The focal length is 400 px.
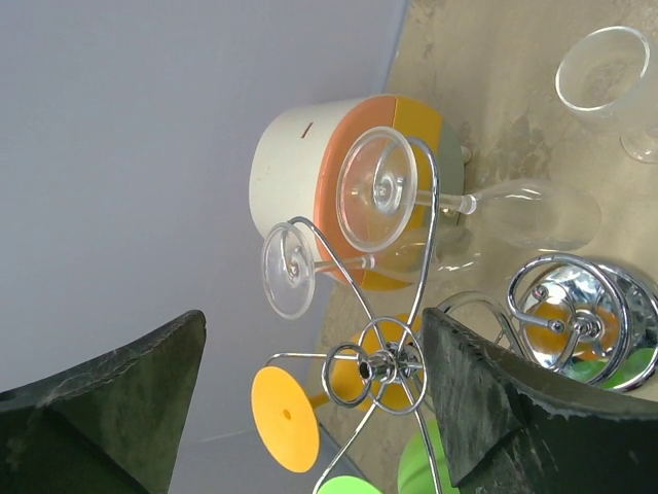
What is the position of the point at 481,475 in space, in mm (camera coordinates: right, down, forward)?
(34, 52, 92)

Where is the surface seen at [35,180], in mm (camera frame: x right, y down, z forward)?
(-365, -85, 483)

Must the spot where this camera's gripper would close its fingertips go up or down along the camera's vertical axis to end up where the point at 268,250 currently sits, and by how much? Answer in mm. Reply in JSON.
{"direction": "up", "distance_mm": 25}

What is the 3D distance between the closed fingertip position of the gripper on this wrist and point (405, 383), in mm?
103

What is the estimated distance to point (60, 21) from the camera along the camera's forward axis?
44.9 cm

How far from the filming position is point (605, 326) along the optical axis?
0.41 metres

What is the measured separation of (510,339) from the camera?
1.065ft

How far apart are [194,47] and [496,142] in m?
0.42

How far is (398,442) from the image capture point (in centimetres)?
64.0

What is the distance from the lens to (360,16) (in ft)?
2.13

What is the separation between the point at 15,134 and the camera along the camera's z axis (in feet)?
1.51

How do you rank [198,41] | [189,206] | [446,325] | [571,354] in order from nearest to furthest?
[446,325]
[571,354]
[198,41]
[189,206]

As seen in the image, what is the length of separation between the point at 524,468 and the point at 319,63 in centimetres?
66.2

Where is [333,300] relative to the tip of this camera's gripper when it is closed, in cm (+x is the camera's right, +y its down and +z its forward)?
(0.7, 7.2, 63.5)

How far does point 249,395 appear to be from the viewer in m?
0.78

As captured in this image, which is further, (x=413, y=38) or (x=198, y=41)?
(x=413, y=38)

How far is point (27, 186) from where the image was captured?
481 millimetres

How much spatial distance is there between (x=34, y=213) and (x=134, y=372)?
1.712ft

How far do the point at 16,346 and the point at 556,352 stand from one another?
2.214ft

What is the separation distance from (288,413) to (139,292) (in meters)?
0.41

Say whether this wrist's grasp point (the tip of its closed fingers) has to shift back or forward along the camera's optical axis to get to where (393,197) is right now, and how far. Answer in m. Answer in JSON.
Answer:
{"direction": "forward", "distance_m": 0.073}

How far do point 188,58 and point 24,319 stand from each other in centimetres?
41.0

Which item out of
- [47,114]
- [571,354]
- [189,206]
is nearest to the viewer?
[571,354]

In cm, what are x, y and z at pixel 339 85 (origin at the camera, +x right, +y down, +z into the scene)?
(0.9, -27.6, 67.1)

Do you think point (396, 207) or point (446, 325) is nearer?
point (446, 325)

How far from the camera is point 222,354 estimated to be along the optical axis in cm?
71.6

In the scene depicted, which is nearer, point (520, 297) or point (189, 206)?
point (520, 297)
